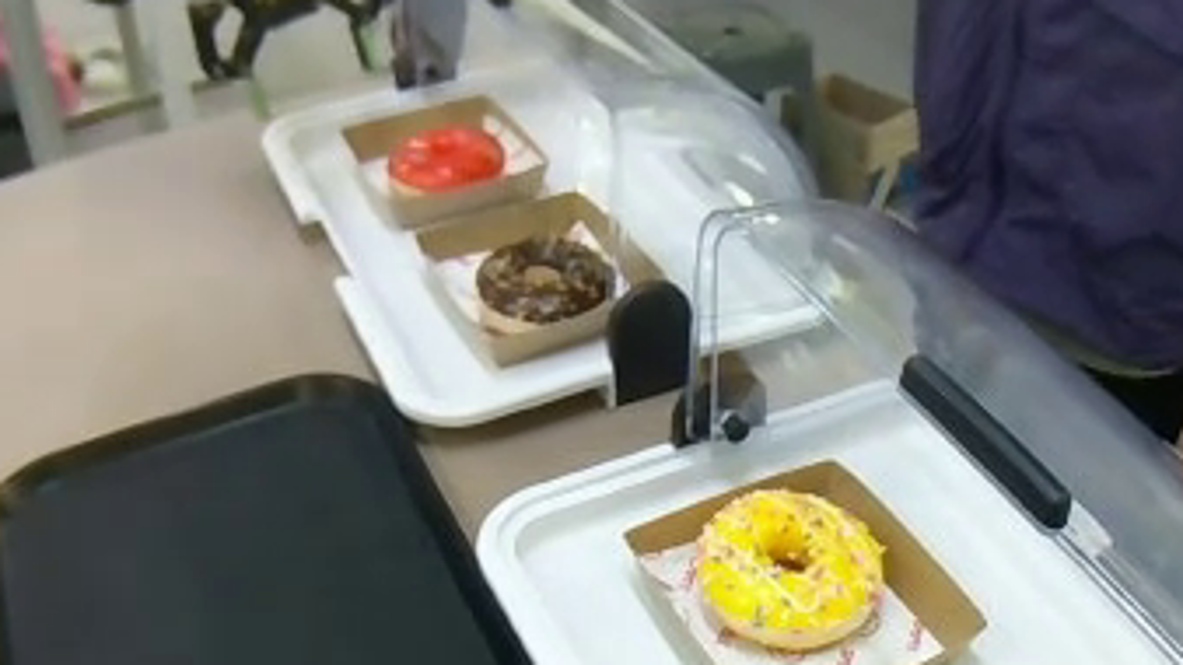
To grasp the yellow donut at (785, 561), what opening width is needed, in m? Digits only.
0.090
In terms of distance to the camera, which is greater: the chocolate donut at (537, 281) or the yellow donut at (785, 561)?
chocolate donut
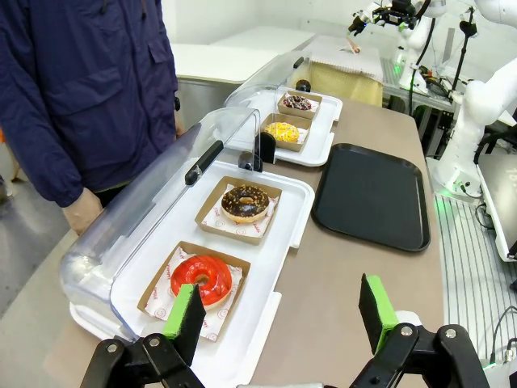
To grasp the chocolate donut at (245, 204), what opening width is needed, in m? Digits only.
0.090
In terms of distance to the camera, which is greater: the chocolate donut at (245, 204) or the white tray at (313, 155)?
white tray
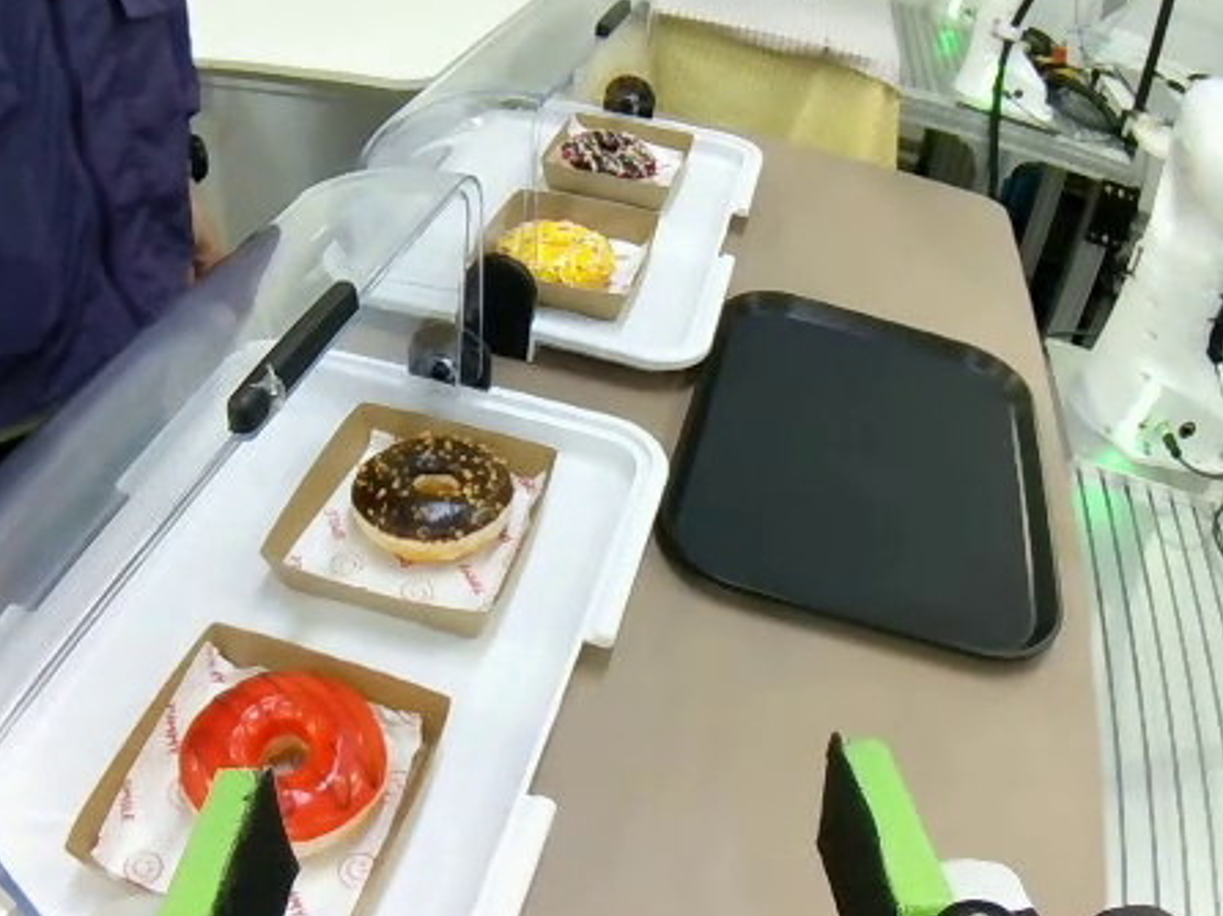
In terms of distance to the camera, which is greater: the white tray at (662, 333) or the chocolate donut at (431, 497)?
white tray
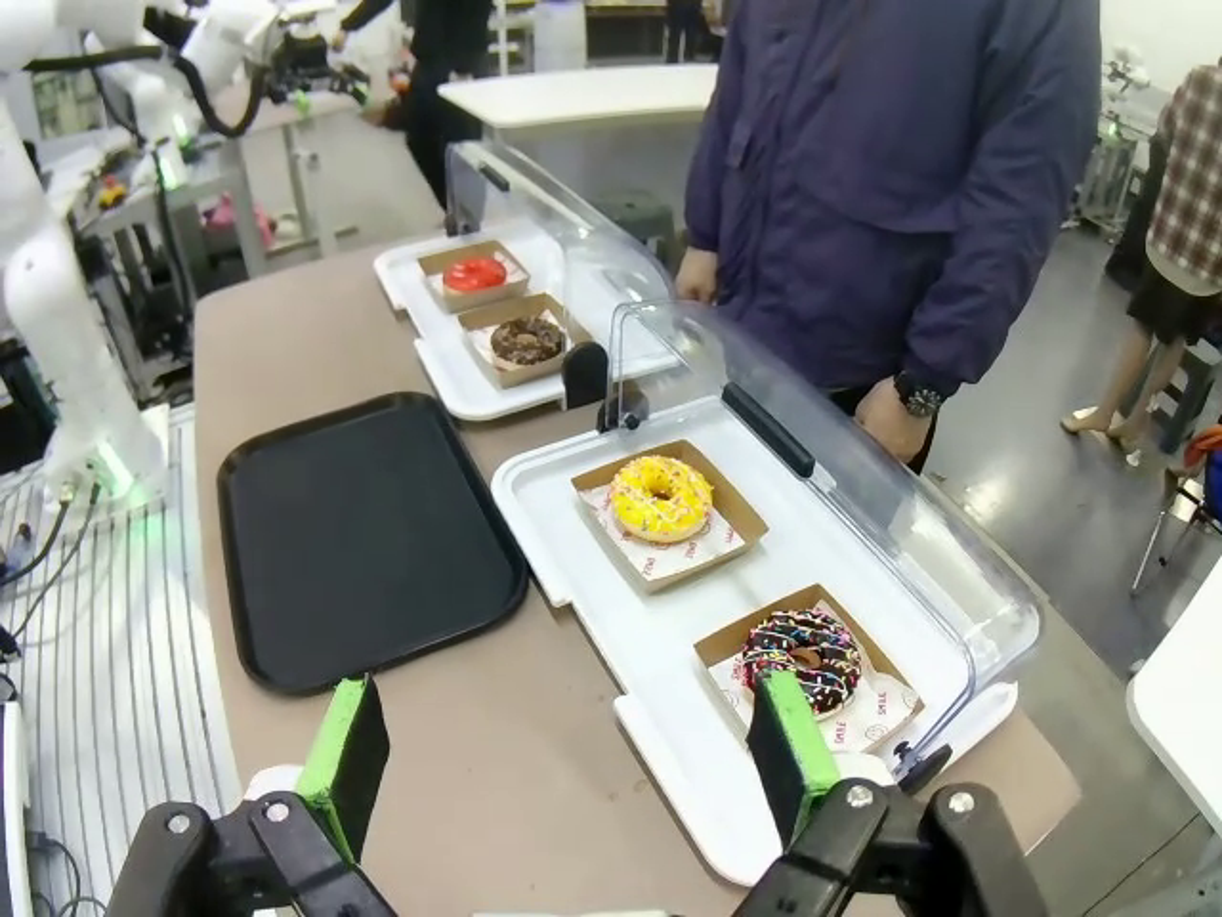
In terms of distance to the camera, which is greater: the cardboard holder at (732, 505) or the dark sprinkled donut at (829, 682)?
cardboard holder
